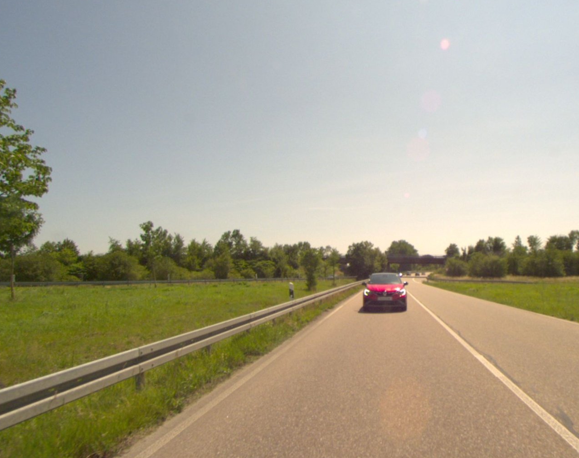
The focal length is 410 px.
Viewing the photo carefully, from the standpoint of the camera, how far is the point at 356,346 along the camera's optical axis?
359 inches

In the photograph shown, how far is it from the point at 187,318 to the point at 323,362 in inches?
372

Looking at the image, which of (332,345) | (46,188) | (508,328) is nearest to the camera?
(46,188)

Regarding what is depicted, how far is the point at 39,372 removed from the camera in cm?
835

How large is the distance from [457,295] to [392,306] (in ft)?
42.3

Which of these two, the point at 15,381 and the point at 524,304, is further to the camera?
the point at 524,304

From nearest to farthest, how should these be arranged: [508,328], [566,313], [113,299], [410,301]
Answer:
1. [508,328]
2. [566,313]
3. [410,301]
4. [113,299]

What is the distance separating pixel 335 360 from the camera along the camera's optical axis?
25.4 feet

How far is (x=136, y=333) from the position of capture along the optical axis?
42.6ft

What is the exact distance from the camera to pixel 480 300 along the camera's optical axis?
71.2 feet

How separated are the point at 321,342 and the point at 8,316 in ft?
40.5

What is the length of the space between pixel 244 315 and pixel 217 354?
1071 cm

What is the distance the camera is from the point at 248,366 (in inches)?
308

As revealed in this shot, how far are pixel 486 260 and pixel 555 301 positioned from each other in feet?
188

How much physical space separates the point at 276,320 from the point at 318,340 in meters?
1.28

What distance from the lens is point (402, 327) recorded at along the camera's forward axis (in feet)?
38.7

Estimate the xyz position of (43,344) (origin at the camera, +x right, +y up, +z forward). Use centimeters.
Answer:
(-559, -283, 1125)

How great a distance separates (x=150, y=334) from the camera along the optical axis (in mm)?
13088

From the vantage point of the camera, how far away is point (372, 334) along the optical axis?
10798mm

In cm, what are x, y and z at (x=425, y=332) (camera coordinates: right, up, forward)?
(378, -282, 1066)

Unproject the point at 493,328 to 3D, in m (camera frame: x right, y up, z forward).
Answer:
(5.80, -2.80, 10.54)

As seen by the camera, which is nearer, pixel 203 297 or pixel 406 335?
pixel 406 335

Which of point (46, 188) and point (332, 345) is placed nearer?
point (46, 188)
